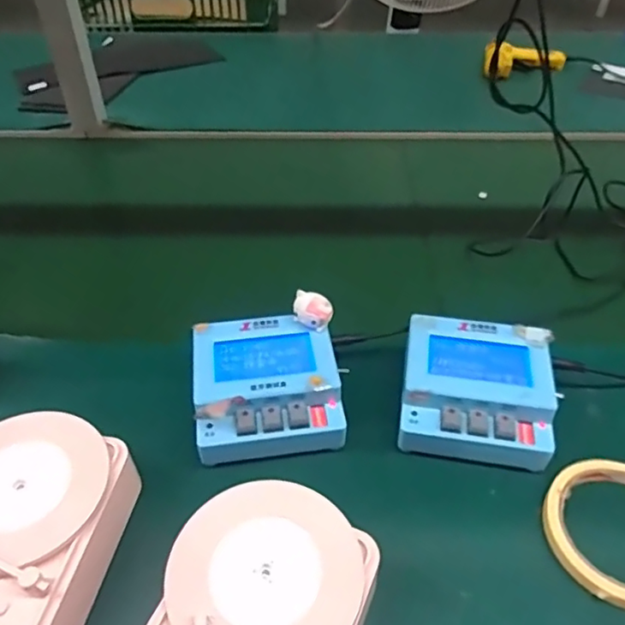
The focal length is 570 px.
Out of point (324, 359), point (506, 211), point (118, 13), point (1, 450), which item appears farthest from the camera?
point (118, 13)

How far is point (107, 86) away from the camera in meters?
0.86

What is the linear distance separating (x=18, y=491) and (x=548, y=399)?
1.103ft

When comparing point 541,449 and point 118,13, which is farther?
point 118,13

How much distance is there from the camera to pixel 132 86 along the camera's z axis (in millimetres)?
883

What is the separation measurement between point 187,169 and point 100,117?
0.438 ft

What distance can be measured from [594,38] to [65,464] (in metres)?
1.15

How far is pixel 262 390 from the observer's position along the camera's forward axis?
1.262ft

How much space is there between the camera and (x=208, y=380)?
1.287ft

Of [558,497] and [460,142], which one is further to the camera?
[460,142]

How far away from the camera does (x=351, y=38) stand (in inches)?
40.55

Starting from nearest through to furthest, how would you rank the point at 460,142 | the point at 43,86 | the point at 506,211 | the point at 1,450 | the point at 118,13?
1. the point at 1,450
2. the point at 506,211
3. the point at 460,142
4. the point at 43,86
5. the point at 118,13

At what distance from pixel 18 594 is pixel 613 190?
2.126 ft

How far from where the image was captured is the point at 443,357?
0.41m

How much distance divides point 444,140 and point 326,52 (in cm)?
40.2

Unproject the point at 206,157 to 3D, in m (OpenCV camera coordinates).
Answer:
(-0.154, -0.226, 0.829)

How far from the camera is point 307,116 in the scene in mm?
895

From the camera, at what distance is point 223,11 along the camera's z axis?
1207 millimetres

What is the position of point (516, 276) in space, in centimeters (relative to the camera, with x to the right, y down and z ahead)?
(20.2, -3.6, 56.1)

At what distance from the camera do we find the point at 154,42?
1.04 meters

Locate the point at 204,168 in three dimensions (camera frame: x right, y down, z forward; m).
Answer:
(-0.159, -0.211, 0.832)

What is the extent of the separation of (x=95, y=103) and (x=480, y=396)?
0.65 meters

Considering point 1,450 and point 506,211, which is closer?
point 1,450
